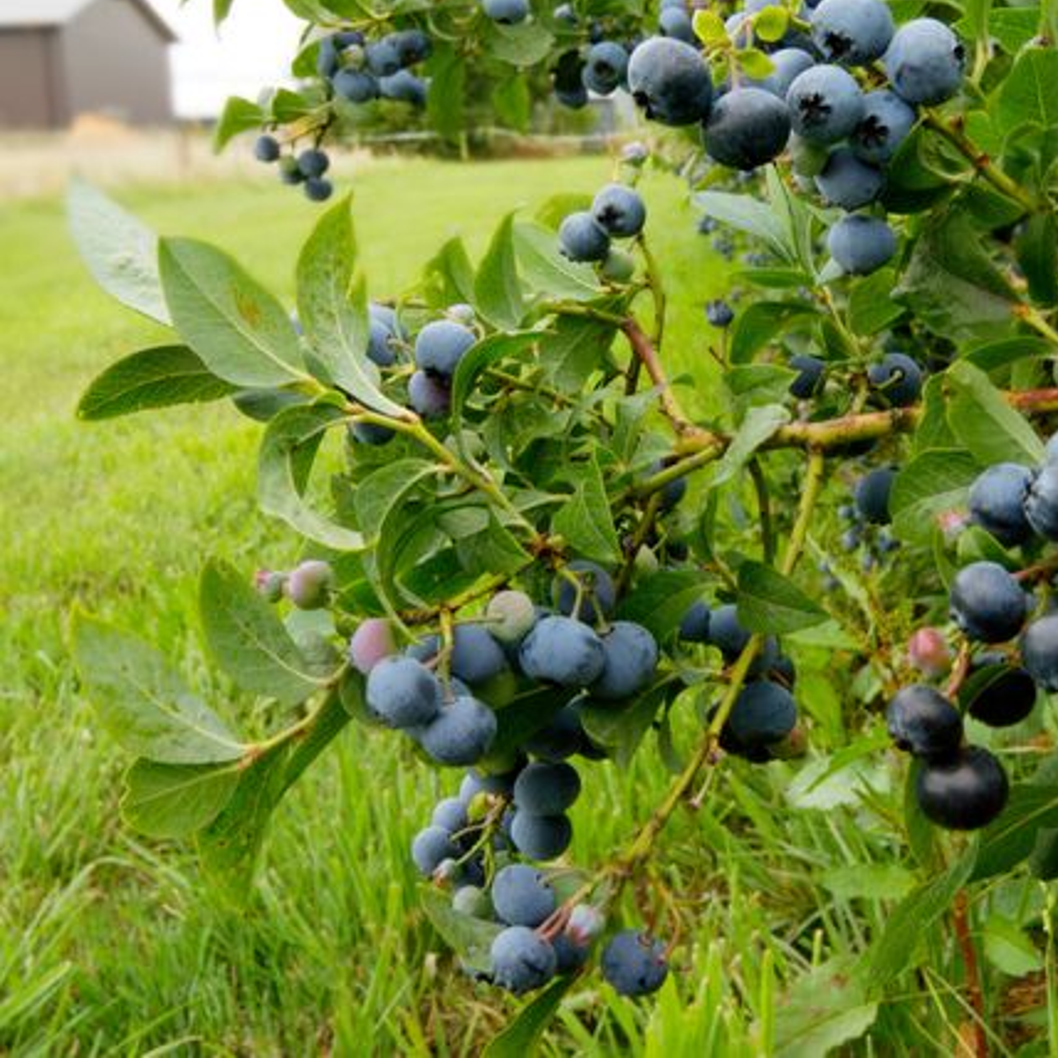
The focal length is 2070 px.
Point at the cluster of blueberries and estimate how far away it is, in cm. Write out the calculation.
Position in the image: (520, 777)
Edge pixels: (495, 594), (540, 985)
Size in pixels = sqrt((540 - 495)^2 + (985 - 594)^2) = 394 px
Actual size: about 7.8 cm
Distance from the camera = focal length * actual size / size in pixels = 2070 * 7.8 / 394 = 41.0 cm
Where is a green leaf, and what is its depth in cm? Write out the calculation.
Position in the image: (339, 310)
Edge pixels: (320, 218), (367, 406)
Size in pixels = sqrt((367 - 320)^2 + (406 - 218)^2) = 194 px
Actual size: about 3.7 cm
Distance from the camera = focal length * actual size / size in pixels = 2070 * 3.7 / 194 = 39.5 cm
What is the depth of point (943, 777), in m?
0.39
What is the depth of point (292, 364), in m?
0.38
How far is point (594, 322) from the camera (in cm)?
45.2
